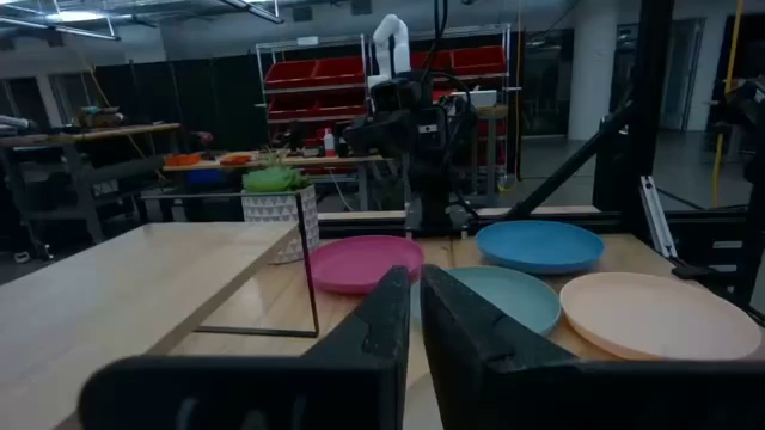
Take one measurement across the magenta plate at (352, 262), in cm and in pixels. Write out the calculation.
True size ~ 17.8 cm
Opposite edges: (313, 269), (423, 258)
Apparent size = sqrt((423 - 313)**2 + (269 - 258)**2) = 111 px
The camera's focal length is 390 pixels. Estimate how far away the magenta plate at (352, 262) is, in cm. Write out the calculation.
Depth = focal length * true size / apparent size = 390 * 17.8 / 111 = 62.5 cm
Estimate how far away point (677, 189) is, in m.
3.002
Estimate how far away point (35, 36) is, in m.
4.297
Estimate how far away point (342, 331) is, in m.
0.068
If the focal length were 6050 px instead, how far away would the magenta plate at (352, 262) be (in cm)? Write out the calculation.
Depth = focal length * true size / apparent size = 6050 * 17.8 / 111 = 970.2 cm
